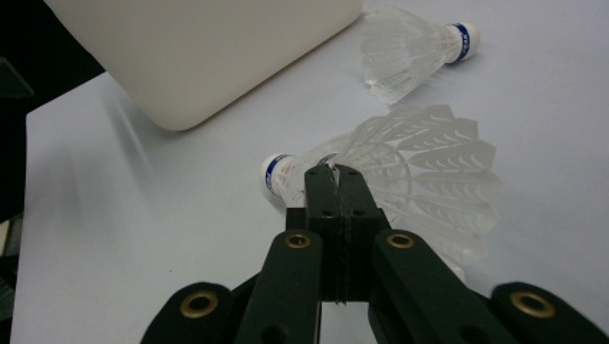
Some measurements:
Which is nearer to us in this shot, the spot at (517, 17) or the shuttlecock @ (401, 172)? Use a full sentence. In the depth comparison of the spot at (517, 17) and the shuttlecock @ (401, 172), the closer one is the shuttlecock @ (401, 172).
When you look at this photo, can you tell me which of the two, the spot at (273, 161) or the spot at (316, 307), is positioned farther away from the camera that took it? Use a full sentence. Between the spot at (273, 161) and the spot at (316, 307), the one lying at greater depth is the spot at (273, 161).
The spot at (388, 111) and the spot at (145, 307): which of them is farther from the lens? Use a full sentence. Of the spot at (388, 111) and the spot at (145, 307), the one sitting further away is the spot at (388, 111).
